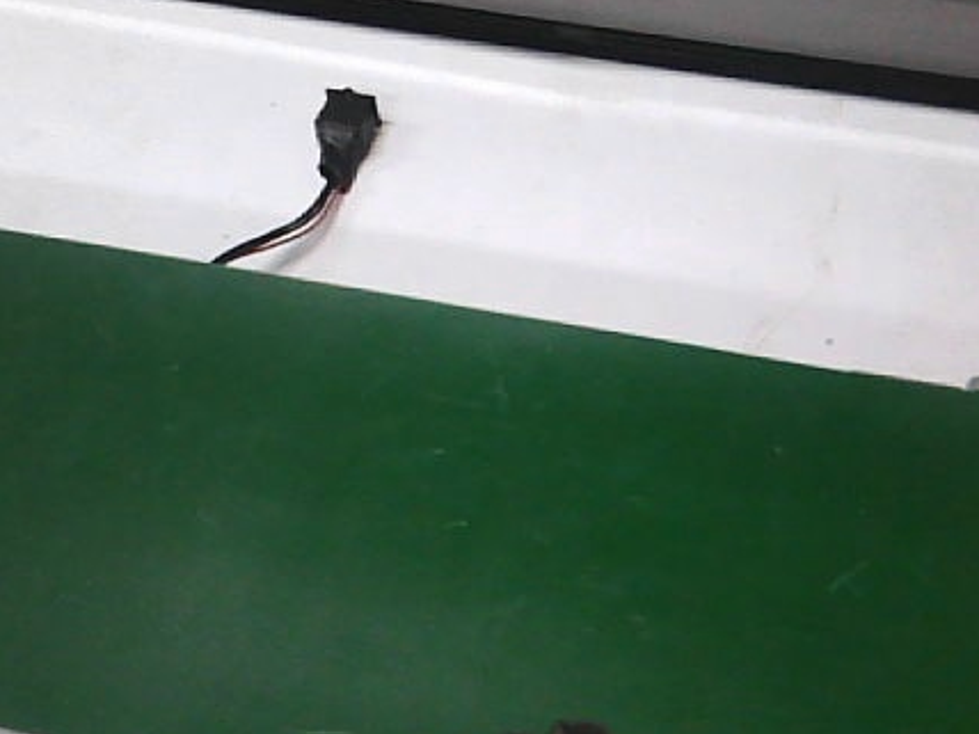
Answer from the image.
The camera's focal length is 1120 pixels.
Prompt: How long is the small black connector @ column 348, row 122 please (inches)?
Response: 1.5 inches

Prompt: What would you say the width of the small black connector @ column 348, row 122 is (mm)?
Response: 22 millimeters

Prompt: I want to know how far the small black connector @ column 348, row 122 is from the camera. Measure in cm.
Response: 44.0 centimeters

